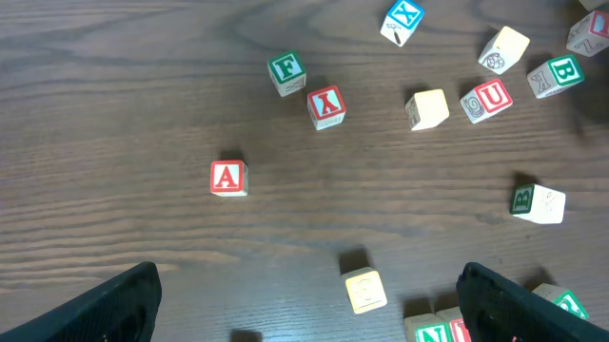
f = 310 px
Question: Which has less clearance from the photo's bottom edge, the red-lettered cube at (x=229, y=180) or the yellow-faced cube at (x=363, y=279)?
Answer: the yellow-faced cube

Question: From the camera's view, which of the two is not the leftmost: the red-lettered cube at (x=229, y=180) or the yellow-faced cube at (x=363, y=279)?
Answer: the yellow-faced cube

